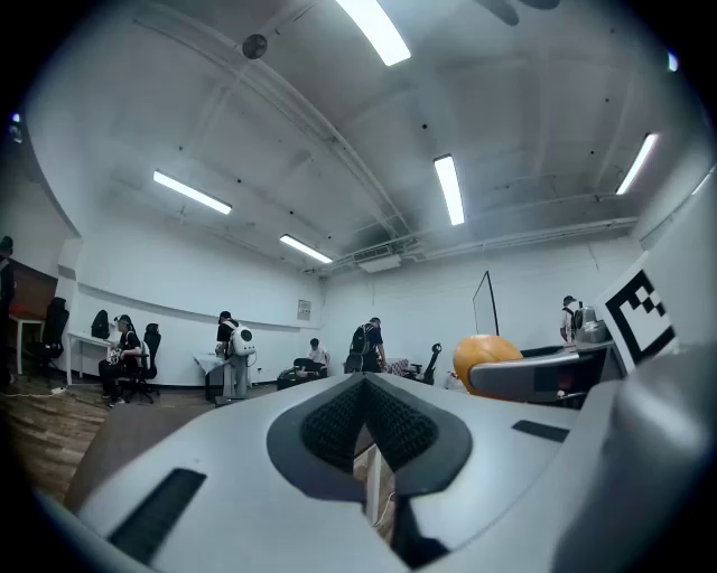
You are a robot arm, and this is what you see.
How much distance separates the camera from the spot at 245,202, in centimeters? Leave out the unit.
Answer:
274.0
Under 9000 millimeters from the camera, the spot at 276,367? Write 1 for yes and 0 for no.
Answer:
1
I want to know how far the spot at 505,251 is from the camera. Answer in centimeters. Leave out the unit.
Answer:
315.5
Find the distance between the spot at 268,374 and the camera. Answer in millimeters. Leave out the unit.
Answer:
3799
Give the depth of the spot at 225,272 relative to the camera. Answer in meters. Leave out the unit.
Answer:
3.326
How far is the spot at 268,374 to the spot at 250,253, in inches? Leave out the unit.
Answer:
125.6
